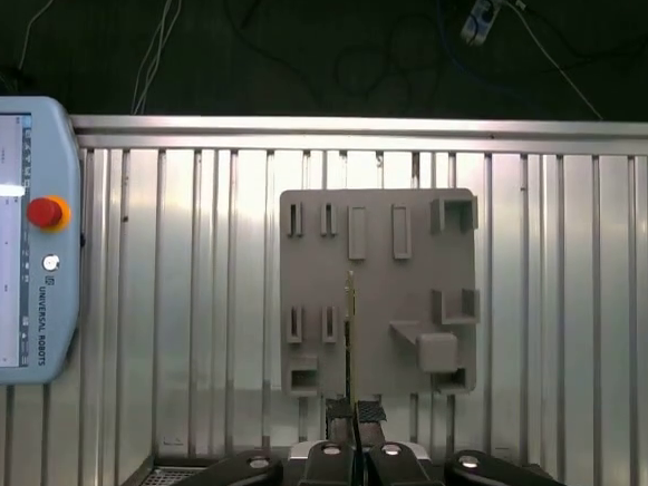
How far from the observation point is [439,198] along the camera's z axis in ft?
1.44

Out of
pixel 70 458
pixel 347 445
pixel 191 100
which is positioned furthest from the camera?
pixel 191 100

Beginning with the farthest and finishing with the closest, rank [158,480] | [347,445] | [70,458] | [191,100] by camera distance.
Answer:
[191,100], [70,458], [158,480], [347,445]

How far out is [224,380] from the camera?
47.2 centimetres

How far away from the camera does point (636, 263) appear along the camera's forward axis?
479 mm

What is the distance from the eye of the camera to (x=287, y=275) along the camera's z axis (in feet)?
1.55

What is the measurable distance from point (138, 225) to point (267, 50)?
3.360 feet

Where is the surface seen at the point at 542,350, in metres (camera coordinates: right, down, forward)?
(0.237, 0.117, 0.473)

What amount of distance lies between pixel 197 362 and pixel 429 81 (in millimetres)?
1150

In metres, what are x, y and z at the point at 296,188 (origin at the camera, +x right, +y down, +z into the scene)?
(-0.030, -0.059, 0.484)

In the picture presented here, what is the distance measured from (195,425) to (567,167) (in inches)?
19.41

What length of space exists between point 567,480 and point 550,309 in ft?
0.60

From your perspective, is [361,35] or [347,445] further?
[361,35]

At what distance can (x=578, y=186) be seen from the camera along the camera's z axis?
0.48m

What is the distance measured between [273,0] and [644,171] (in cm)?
119.7

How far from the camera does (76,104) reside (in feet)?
4.36

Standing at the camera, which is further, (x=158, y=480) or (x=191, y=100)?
(x=191, y=100)

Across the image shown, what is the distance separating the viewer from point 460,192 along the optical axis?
1.566ft

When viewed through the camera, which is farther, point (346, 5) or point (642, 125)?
point (346, 5)

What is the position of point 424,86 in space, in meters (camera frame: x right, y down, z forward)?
(0.301, -0.471, 1.332)

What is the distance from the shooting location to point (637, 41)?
1.35m

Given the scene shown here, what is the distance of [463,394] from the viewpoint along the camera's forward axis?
0.47 m

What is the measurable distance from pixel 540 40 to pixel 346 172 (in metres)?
1.19
